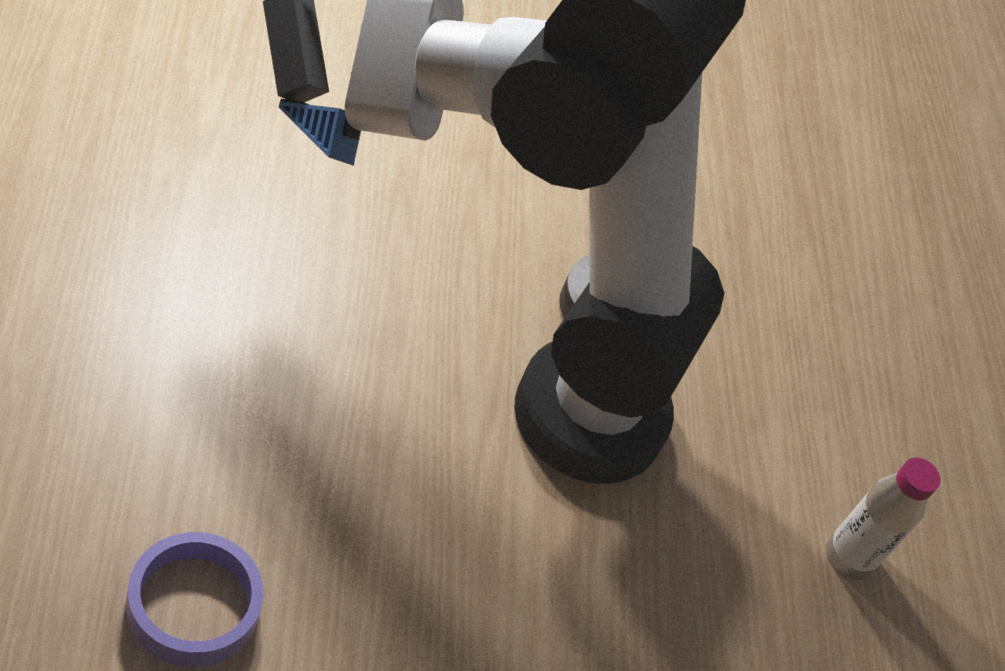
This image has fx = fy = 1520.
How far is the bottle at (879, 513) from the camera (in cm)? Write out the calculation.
Actual size: about 4.3 cm
Endpoints: (863, 498), (905, 537)
Apparent size = sqrt((905 - 863)^2 + (537 - 498)^2) = 57 px
Depth = focal length * actual size / apparent size = 1520 * 4.3 / 57 = 114.7 cm
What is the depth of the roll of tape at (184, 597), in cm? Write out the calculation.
Actual size: about 9.1 cm
Endpoints: (128, 588), (260, 610)
Apparent size = sqrt((260 - 128)^2 + (610 - 588)^2) = 134 px
Depth = focal length * actual size / apparent size = 1520 * 9.1 / 134 = 103.2 cm
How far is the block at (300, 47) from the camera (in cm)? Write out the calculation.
Actual size: about 3.8 cm
Endpoints: (271, 53), (321, 44)
Apparent size = sqrt((321 - 271)^2 + (53 - 44)^2) = 51 px
Depth = focal length * actual size / apparent size = 1520 * 3.8 / 51 = 113.3 cm
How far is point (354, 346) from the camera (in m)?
1.24
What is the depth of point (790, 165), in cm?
150.9
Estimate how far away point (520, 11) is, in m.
1.55
